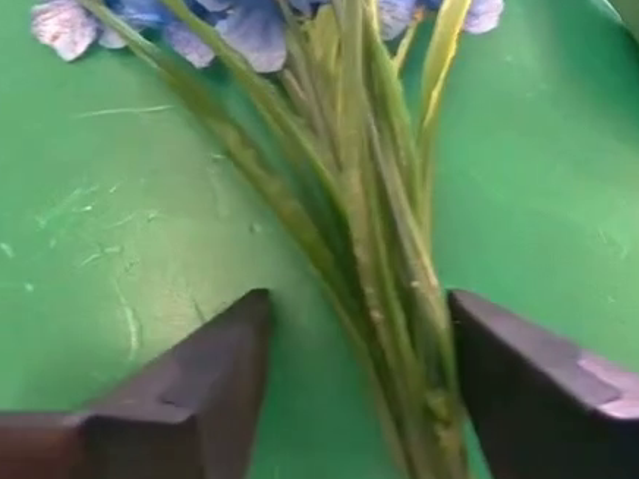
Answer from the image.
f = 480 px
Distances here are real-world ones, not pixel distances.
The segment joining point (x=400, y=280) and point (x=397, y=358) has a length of 0.6 inches.
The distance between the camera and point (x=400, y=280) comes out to 3.8 inches.
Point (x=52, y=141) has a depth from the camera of 4.7 inches.
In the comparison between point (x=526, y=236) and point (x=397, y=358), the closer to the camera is point (x=397, y=358).
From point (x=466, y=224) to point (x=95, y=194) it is 3.6 inches.
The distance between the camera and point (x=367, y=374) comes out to 3.9 inches.
